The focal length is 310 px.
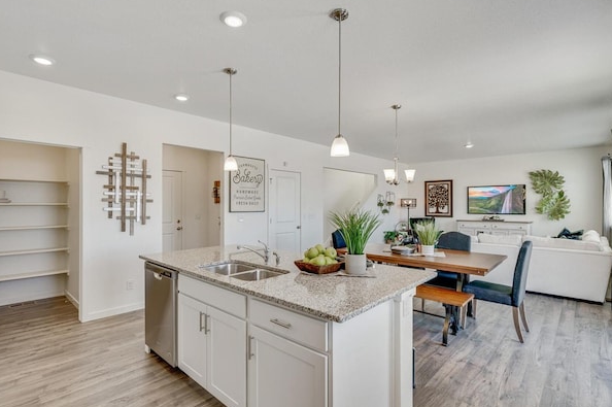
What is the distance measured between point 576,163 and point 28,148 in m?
10.1

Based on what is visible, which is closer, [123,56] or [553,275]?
[123,56]

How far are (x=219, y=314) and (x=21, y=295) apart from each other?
12.7ft

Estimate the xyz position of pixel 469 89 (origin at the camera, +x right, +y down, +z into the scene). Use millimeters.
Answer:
(1734, -1216, 3338)

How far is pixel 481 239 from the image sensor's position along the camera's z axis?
4.96 metres

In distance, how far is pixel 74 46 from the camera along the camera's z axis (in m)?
2.45

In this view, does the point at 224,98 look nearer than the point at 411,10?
No

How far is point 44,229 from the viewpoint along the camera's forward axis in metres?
4.21

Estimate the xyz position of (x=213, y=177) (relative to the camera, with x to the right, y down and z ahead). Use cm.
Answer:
(-182, -51, 612)

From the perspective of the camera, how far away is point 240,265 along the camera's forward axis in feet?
8.18

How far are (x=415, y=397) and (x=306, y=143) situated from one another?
4.64 metres

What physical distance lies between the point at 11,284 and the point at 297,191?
14.1 feet

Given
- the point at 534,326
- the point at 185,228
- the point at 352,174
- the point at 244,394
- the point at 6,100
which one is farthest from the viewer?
the point at 352,174

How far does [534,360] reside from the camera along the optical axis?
107 inches

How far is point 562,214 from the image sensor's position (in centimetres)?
709

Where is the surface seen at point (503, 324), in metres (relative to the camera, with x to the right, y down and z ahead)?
(2.21, 1.35, 3.53)

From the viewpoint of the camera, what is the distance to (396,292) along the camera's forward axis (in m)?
1.65

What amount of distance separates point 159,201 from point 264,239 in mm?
1857

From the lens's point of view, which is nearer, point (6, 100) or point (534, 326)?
point (6, 100)

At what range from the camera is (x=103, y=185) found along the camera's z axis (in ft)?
11.6

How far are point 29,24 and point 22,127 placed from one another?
1317 mm

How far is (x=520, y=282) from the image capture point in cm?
302

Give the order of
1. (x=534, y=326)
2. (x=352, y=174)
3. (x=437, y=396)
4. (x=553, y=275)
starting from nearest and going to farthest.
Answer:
(x=437, y=396), (x=534, y=326), (x=553, y=275), (x=352, y=174)
